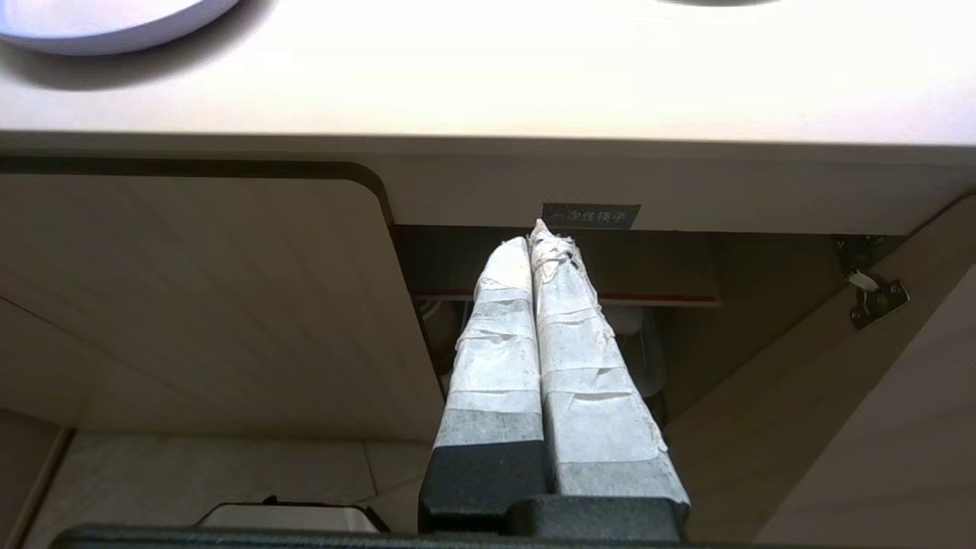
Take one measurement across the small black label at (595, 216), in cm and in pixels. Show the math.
Real span ≈ 7.0 cm
Endpoints: (540, 216), (636, 217)
Apparent span = √((636 - 540)² + (217 - 216)²) = 96 px
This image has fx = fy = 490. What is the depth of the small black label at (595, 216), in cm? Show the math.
Distance from the camera = focal length × real span / apparent span = 490 × 7.0 / 96 = 35.7 cm
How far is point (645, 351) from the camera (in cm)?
87.3
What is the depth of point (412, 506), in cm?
107.6
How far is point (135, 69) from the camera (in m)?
0.305
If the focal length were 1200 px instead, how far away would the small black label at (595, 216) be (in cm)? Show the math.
Distance from the camera = focal length × real span / apparent span = 1200 × 7.0 / 96 = 87.5 cm
